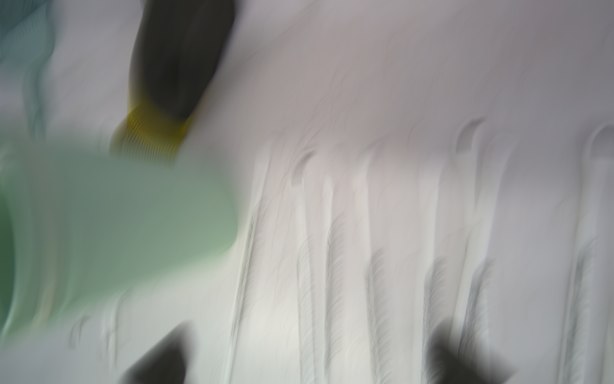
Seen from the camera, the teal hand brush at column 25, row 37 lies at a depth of 338 mm.
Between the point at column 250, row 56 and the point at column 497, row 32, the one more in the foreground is the point at column 497, row 32.
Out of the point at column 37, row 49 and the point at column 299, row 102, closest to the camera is the point at column 299, row 102.
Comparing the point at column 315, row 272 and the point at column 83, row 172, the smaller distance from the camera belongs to the point at column 83, row 172.
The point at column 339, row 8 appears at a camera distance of 222 mm.
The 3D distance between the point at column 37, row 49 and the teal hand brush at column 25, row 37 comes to 25 mm.
